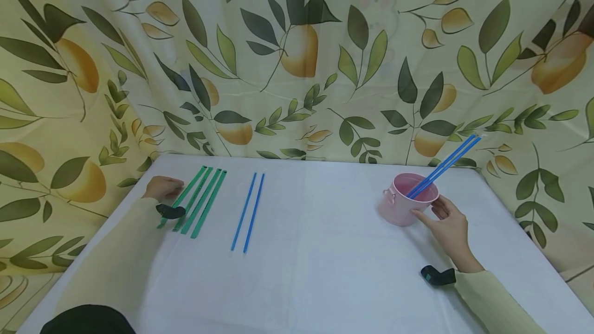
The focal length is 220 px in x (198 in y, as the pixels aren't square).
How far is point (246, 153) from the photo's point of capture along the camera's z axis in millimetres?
706

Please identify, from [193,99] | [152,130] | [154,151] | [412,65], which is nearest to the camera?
[412,65]

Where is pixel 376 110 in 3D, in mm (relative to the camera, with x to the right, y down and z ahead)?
(222, -156, 552)

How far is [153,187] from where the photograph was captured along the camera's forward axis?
505 millimetres

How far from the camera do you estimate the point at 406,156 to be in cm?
66.8

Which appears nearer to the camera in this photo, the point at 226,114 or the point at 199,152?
the point at 226,114

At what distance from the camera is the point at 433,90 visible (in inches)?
20.24

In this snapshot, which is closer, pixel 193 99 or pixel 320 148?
pixel 193 99

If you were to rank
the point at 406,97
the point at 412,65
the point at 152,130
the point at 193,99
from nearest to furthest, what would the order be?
the point at 412,65 → the point at 406,97 → the point at 193,99 → the point at 152,130

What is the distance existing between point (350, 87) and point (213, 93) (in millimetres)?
331

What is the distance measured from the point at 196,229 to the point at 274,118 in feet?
1.192

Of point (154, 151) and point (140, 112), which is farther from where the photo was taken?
point (154, 151)

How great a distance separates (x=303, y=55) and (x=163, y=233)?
546 mm

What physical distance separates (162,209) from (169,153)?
33.6 centimetres

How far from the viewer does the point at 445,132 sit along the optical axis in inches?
23.37

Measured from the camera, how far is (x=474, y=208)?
1.832 feet

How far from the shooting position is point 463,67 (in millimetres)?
465

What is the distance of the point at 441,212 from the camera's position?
1.560 feet

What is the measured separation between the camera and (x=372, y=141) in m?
0.625

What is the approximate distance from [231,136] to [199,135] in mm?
95

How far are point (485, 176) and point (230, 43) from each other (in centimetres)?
77.6

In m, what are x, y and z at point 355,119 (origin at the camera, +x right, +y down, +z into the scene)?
(0.178, -0.139, 0.581)

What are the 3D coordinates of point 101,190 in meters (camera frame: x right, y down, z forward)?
(-0.469, 0.064, 0.562)
